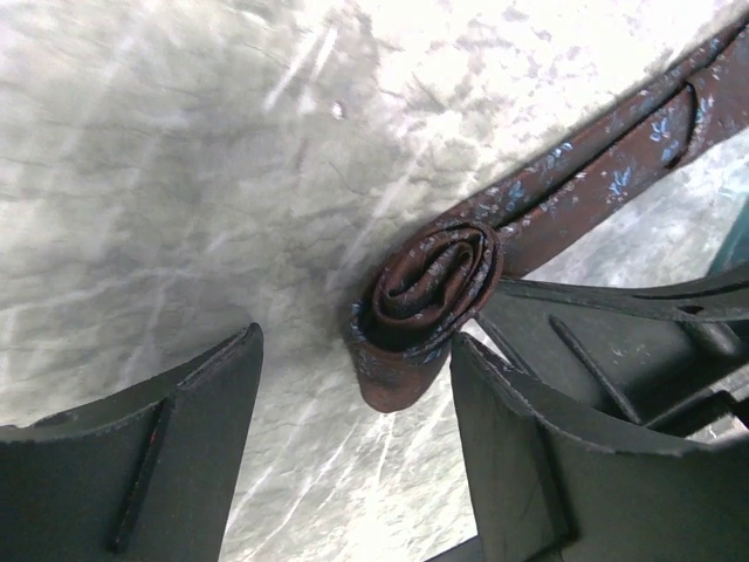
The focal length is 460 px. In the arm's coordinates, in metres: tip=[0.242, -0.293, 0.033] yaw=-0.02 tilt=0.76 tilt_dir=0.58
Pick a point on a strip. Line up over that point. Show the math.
Strip: pixel (513, 225)
Spot straight below the gripper: (320, 311)
Error right in the image ≈ 0.086 m
Error up in the image ≈ 0.018 m
Image right, in the arm's axes = (cos(yaw), sin(yaw)) = (cos(-0.02), sin(-0.02)) = (1.000, -0.020)
Image up, in the arm's axes = (-sin(yaw), cos(yaw)) = (0.020, 1.000)
Move = error right * image right + error up * image up = 0.086 * (1.000, -0.020) + 0.018 * (0.020, 1.000) = (0.086, 0.016) m
Target = tip + move = (0.242, -0.293) + (0.086, 0.016) = (0.328, -0.277) m
Length of the move = sqrt(0.086^2 + 0.016^2) = 0.087 m
Lined up before the move (within 0.02 m)? 0.087 >= 0.02, so no
